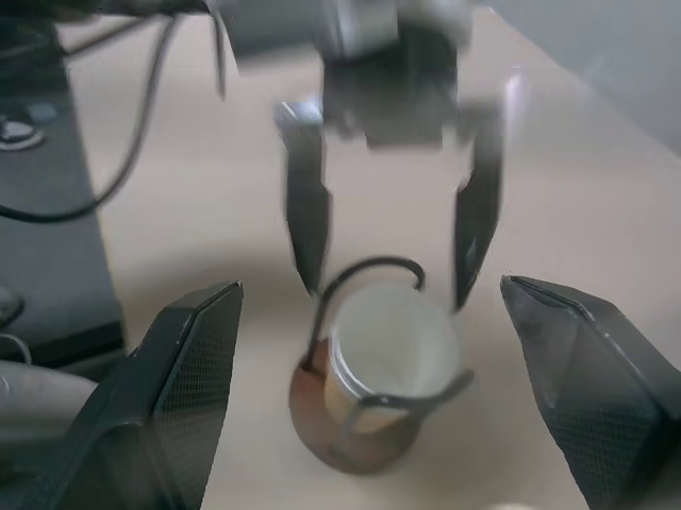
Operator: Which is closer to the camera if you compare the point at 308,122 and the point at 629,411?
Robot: The point at 629,411
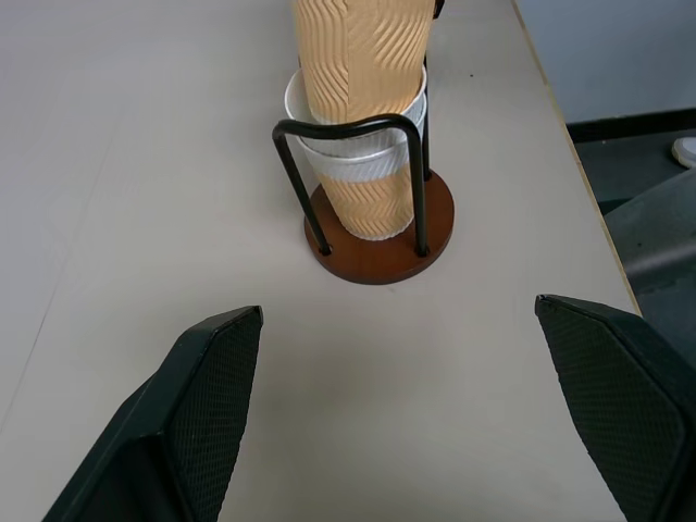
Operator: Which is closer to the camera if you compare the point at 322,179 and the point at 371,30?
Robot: The point at 371,30
